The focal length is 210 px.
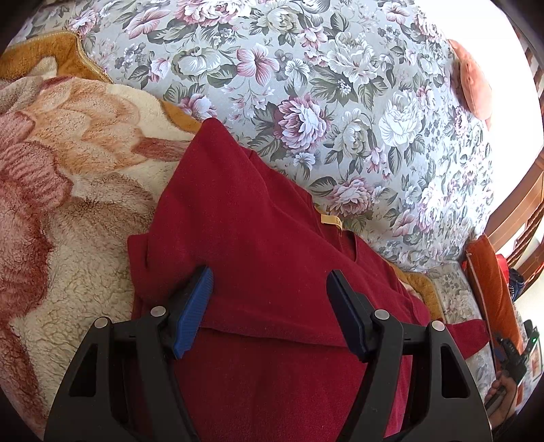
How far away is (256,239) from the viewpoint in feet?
0.478

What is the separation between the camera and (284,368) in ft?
0.342

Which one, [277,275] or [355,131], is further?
[355,131]

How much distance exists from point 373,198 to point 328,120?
161 millimetres

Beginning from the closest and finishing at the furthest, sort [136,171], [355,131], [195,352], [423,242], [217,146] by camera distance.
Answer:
1. [195,352]
2. [136,171]
3. [217,146]
4. [355,131]
5. [423,242]

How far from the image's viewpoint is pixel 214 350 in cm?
9.5

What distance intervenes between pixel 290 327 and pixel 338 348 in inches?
1.87

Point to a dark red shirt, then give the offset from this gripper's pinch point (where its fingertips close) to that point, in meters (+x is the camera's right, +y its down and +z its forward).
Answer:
(258, 245), offset (-0.007, -0.019, 0.014)

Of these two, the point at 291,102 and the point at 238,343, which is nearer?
the point at 238,343

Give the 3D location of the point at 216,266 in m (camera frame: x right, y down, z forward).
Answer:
(-0.031, 0.026, 0.119)

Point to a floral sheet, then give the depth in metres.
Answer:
[340, 102], 0.270 metres

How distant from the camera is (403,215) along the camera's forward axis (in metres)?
0.373

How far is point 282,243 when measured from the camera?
16.5 cm

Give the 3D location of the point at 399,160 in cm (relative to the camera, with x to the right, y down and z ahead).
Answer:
(24.9, -11.9, 33.3)

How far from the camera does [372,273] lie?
0.283m

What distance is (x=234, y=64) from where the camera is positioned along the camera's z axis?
0.732 feet

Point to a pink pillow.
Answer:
(474, 82)

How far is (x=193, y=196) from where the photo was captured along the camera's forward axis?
126mm

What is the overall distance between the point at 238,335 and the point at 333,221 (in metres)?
0.230

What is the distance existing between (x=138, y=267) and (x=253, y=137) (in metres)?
0.237
